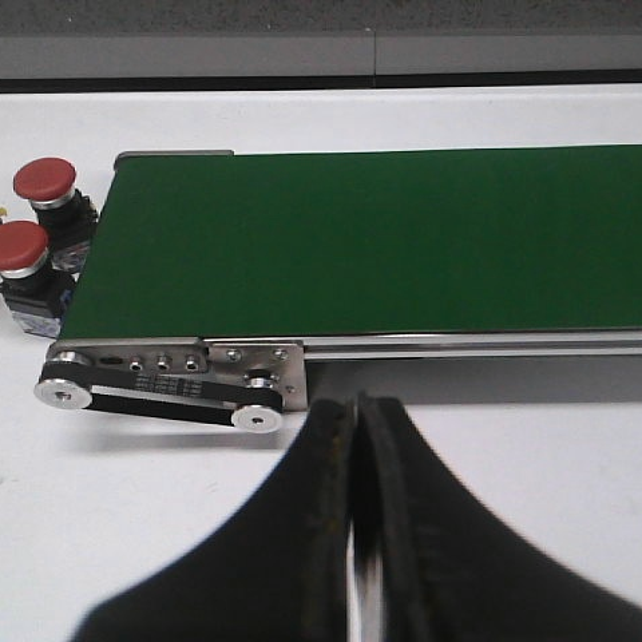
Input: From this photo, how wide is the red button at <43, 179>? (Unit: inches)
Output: About 1.4 inches.
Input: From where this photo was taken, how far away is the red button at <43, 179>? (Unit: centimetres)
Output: Roughly 41.7 centimetres.
